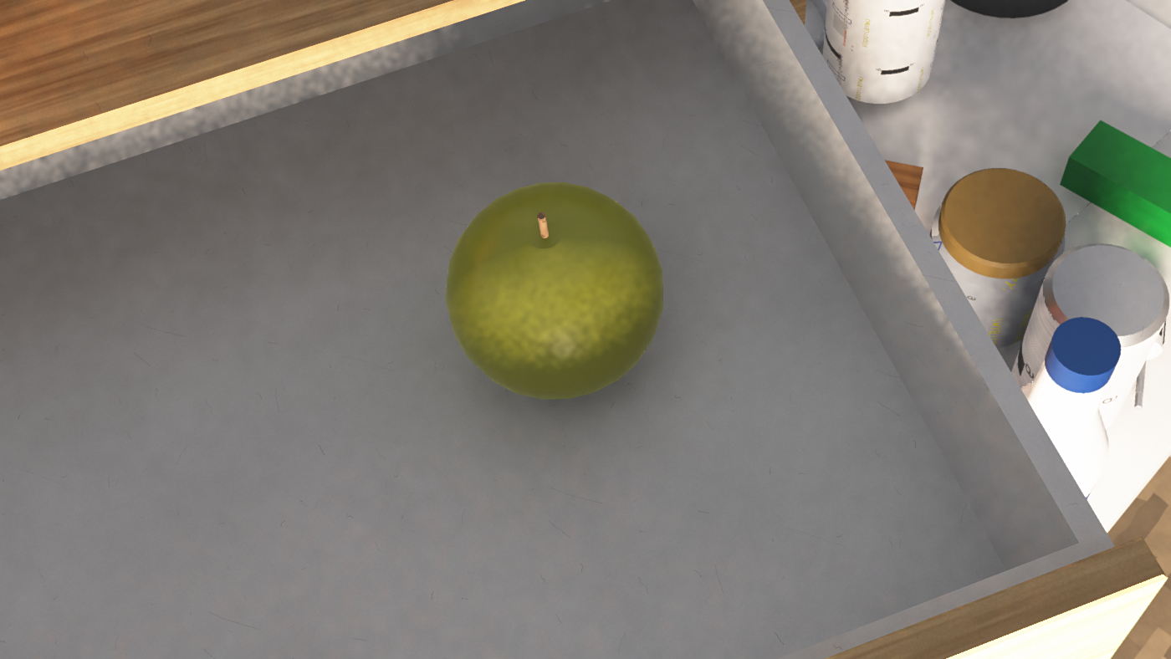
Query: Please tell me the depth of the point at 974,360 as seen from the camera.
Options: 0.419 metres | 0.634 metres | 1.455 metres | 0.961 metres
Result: 0.419 metres
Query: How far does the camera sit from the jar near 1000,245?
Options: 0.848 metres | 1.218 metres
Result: 0.848 metres
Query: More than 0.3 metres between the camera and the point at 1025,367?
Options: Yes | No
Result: Yes
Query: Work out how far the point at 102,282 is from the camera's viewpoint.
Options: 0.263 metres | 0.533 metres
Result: 0.533 metres
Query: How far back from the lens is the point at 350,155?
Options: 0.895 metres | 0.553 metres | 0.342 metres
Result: 0.553 metres
